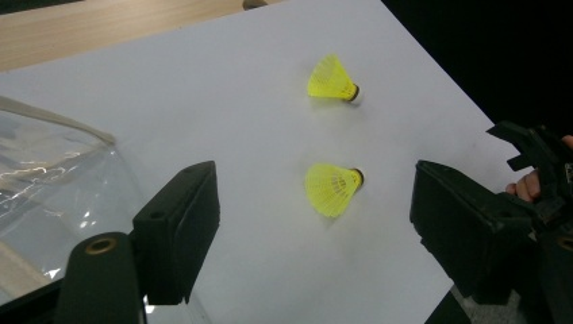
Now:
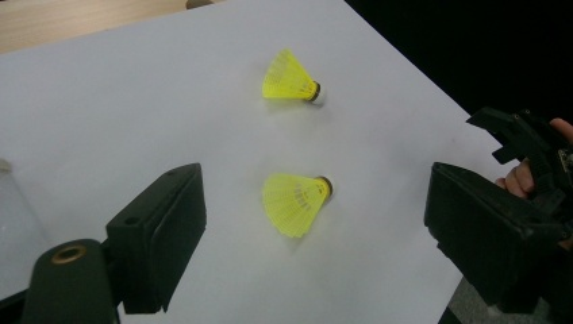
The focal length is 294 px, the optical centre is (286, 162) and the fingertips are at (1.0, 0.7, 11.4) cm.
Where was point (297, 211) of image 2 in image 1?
[333, 195]
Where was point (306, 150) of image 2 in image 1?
[342, 144]
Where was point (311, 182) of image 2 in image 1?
[346, 173]
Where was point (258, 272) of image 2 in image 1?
[298, 242]
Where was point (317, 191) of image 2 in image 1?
[351, 181]
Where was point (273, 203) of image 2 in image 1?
[313, 187]
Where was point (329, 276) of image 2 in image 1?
[355, 250]
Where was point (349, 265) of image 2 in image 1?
[372, 243]
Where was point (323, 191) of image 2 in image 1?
[356, 180]
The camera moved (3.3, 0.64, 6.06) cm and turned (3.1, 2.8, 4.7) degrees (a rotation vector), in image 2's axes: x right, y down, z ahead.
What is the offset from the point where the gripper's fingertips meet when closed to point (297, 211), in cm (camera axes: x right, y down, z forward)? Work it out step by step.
Match in image 1: (333, 195)
Lens distortion: small
Without the rotation = (333, 195) rotated by (-3.1, -2.8, -4.7) degrees = (322, 208)
Shift in x = 322 - 297 = 25 px
Pixels from centre = 322 - 286 = 36 px
Depth = (focal length × move right - pixels from centre × move ahead) / shift = (294 × 3.3 - 36 × 6.06) / 25 = (970.2 - 218.16) / 25 = 752.04 / 25 = 30.1 cm
Right of the camera = (x - centre x) × depth / focal length = (297 - 286) × 30.1 / 294 = 1.1 cm
Down from the camera = (y - centre y) × depth / focal length = (211 - 162) × 30.1 / 294 = 5.0 cm
From the fingertips = (right, down, depth) - fingertips = (1.1, 5.0, 30.1) - (1.0, 0.7, 11.4) = (0.1, 4.3, 18.7) cm
Between the fingers? no
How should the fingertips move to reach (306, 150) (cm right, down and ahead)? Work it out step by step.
Match in image 1: (342, 144)
Lens distortion: small
Without the rotation = (342, 144) rotated by (-3.1, -2.8, -4.7) degrees = (326, 156)
Shift in x = 326 - 306 = 20 px
Pixels from centre = 326 - 286 = 40 px
Depth = (focal length × move right - pixels from centre × move ahead) / shift = (294 × 3.3 - 40 × 6.06) / 20 = (970.2 - 242.4) / 20 = 727.8 / 20 = 36.4 cm
Right of the camera = (x - centre x) × depth / focal length = (306 - 286) × 36.4 / 294 = 2.5 cm
Down from the camera = (y - centre y) × depth / focal length = (150 - 162) × 36.4 / 294 = -1.5 cm
From the fingertips = (right, down, depth) - fingertips = (2.5, -1.5, 36.4) - (1.0, 0.7, 11.4) = (1.5, -2.2, 25.0) cm
Between the fingers? no
